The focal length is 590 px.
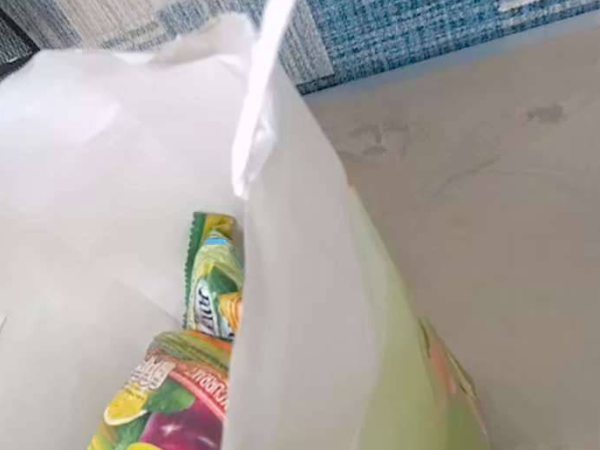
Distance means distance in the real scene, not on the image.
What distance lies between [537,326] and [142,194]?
24.0 cm

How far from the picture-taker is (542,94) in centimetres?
44.0

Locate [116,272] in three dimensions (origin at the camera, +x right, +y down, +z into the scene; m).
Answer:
(-0.077, 0.019, 0.238)

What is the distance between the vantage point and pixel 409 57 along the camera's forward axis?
1.782 feet

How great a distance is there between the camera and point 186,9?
524mm

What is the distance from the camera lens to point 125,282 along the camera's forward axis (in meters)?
0.242

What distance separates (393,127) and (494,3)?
0.407 ft

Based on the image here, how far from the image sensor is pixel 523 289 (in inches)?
14.29

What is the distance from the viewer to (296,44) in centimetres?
54.3

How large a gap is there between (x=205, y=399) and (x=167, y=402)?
0.049 feet

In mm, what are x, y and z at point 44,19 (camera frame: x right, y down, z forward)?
(-240, -178, 543)

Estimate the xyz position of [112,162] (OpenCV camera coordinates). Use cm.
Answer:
(-6.9, -2.1, 21.2)

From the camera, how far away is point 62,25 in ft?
1.790

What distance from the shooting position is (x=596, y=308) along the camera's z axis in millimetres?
341

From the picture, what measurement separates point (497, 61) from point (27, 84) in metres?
0.377

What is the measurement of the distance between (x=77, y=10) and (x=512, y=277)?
0.427 metres

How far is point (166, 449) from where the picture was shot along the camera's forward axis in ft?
0.564
